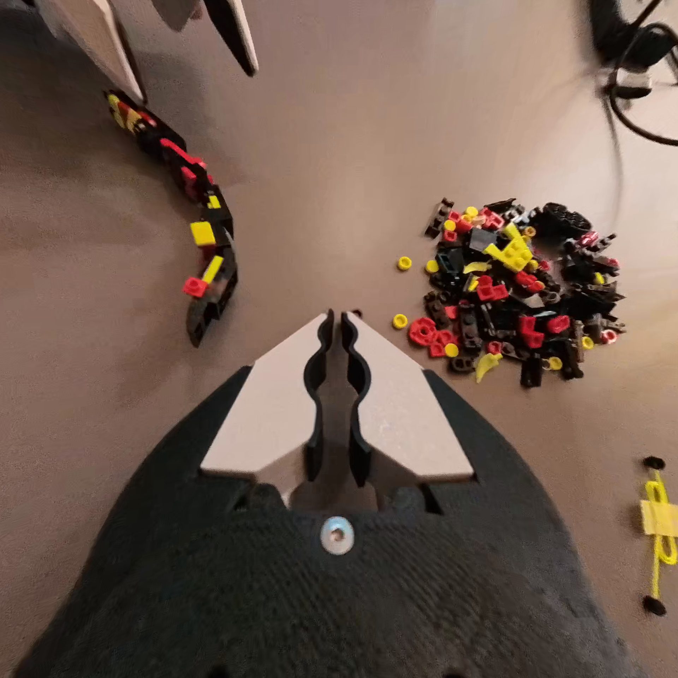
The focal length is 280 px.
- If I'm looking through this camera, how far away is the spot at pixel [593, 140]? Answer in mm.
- approximately 226 millimeters
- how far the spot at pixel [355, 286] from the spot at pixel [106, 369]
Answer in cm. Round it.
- approximately 13 centimeters
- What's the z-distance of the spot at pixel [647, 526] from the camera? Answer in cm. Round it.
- approximately 14 centimeters
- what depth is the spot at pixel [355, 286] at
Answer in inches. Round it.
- approximately 6 inches
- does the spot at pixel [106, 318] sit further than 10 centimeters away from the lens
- yes
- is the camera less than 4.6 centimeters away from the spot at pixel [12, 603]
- no
